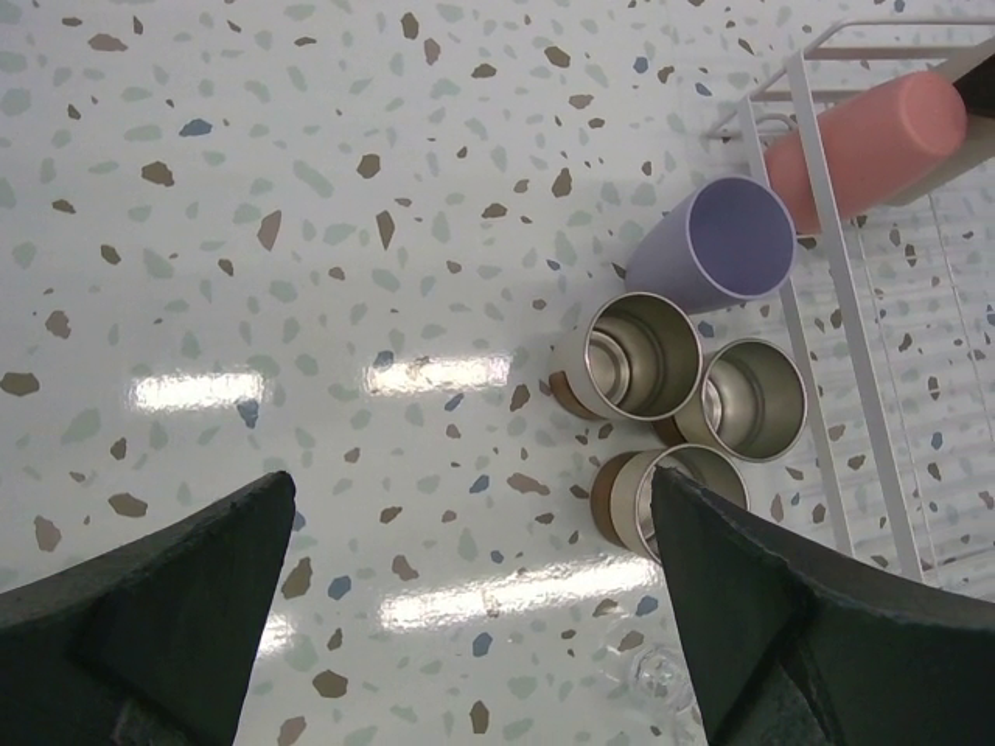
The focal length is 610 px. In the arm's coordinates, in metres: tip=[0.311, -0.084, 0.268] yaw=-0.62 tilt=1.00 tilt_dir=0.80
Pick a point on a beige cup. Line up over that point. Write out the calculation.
Beige cup: pixel (627, 364)
Going straight down, the gripper lands at: (392, 469)
Error right in the picture ~ 0.165 m
Error up in the picture ~ 0.076 m
Picture right, in the arm's axes = (cos(yaw), sin(yaw)) = (cos(-0.62), sin(-0.62)) = (0.814, -0.581)
Picture up, in the arm's axes = (-sin(yaw), cos(yaw)) = (0.581, 0.814)
Move = error right * picture right + error up * picture up = 0.165 * (0.814, -0.581) + 0.076 * (0.581, 0.814) = (0.178, -0.034) m
Goal = tip + move = (0.311, -0.084) + (0.178, -0.034) = (0.489, -0.118) m
Length of the move = sqrt(0.178**2 + (-0.034)**2) = 0.181 m
Lined up before moving (within 0.02 m)? 0.181 >= 0.02, so no
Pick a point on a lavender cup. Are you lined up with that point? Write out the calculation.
Lavender cup: pixel (720, 252)
Going straight down, the gripper lands at: (392, 469)
Error right in the picture ~ 0.215 m
Error up in the picture ~ 0.150 m
Picture right, in the arm's axes = (cos(yaw), sin(yaw)) = (cos(-0.62), sin(-0.62)) = (0.814, -0.581)
Picture up, in the arm's axes = (-sin(yaw), cos(yaw)) = (0.581, 0.814)
Move = error right * picture right + error up * picture up = 0.215 * (0.814, -0.581) + 0.150 * (0.581, 0.814) = (0.262, -0.003) m
Goal = tip + move = (0.311, -0.084) + (0.262, -0.003) = (0.573, -0.087) m
Length of the move = sqrt(0.262**2 + (-0.003)**2) = 0.262 m
Lined up (within 0.02 m)? 0.262 >= 0.02, so no
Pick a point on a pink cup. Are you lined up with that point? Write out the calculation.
Pink cup: pixel (896, 131)
Going straight down, the gripper lands at: (392, 469)
Error right in the picture ~ 0.269 m
Error up in the picture ~ 0.196 m
Picture right, in the arm's axes = (cos(yaw), sin(yaw)) = (cos(-0.62), sin(-0.62)) = (0.814, -0.581)
Picture up, in the arm's axes = (-sin(yaw), cos(yaw)) = (0.581, 0.814)
Move = error right * picture right + error up * picture up = 0.269 * (0.814, -0.581) + 0.196 * (0.581, 0.814) = (0.333, 0.003) m
Goal = tip + move = (0.311, -0.084) + (0.333, 0.003) = (0.644, -0.081) m
Length of the move = sqrt(0.333**2 + 0.003**2) = 0.333 m
Lined up (within 0.02 m)? 0.333 >= 0.02, so no
